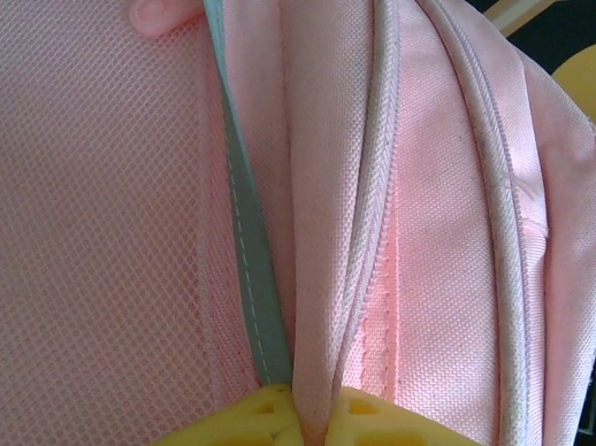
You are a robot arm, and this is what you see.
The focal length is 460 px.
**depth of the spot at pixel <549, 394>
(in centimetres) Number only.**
13.6

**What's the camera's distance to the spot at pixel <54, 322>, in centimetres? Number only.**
11.4

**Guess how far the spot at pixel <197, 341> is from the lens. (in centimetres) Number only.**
10.9

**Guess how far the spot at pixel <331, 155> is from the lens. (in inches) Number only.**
3.5

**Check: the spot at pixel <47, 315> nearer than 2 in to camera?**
No.

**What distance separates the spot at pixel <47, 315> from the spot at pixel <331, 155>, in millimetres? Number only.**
83

